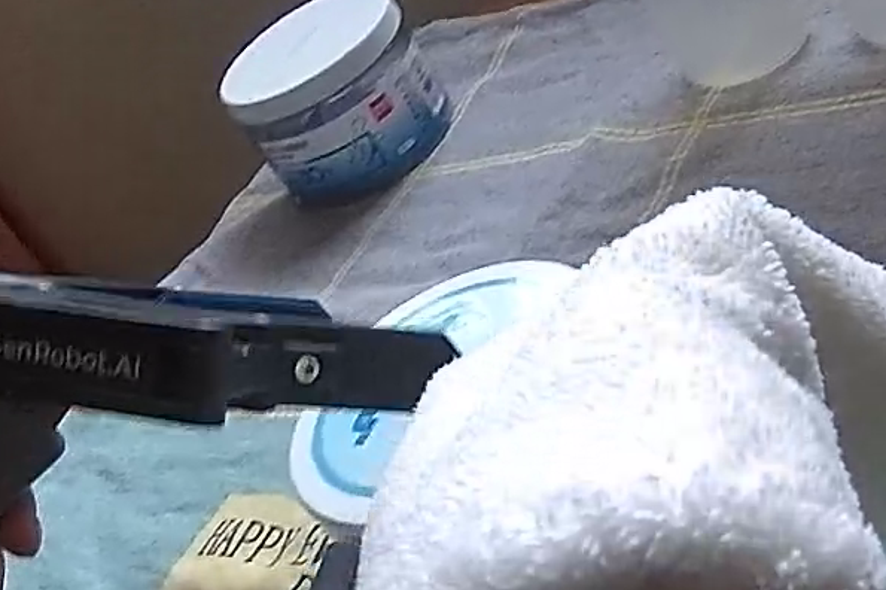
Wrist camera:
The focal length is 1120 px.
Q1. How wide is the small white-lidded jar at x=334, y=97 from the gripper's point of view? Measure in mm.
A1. 91

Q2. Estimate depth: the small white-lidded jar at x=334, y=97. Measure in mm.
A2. 522

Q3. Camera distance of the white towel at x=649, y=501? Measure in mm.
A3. 79

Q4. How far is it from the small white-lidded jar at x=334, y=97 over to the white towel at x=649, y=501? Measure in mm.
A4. 463

